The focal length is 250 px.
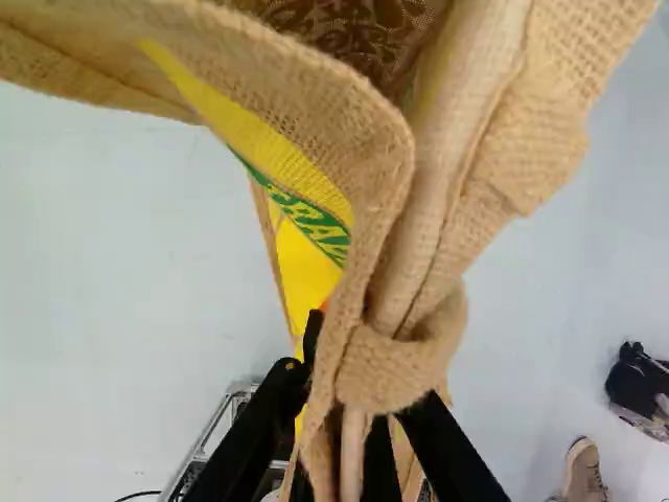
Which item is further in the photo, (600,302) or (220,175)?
(600,302)

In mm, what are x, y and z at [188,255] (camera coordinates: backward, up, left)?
(-770, 20, 482)

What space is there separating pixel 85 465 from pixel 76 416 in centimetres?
21.9

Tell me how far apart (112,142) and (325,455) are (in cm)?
100.1

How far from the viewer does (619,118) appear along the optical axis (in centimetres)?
72.2

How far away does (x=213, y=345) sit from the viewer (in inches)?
32.30

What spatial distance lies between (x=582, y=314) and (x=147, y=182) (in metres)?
1.456

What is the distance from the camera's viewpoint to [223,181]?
0.733 metres

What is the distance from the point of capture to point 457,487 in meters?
0.081

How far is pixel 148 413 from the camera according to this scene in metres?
0.855

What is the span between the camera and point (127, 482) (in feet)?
2.954

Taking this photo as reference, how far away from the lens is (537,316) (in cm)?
82.9

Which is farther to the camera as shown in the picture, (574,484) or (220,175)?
(574,484)

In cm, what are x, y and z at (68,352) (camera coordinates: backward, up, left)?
(-81.4, -30.7, 93.5)

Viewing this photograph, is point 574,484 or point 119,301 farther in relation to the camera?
point 574,484

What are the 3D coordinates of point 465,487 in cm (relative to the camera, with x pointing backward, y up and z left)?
(-7.9, -7.3, -3.9)

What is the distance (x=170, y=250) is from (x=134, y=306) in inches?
9.08

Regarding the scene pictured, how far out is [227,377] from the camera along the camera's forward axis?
33.05 inches

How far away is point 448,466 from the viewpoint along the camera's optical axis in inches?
3.37

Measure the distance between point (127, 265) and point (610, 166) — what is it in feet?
5.050

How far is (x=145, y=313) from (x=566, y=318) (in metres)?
1.393
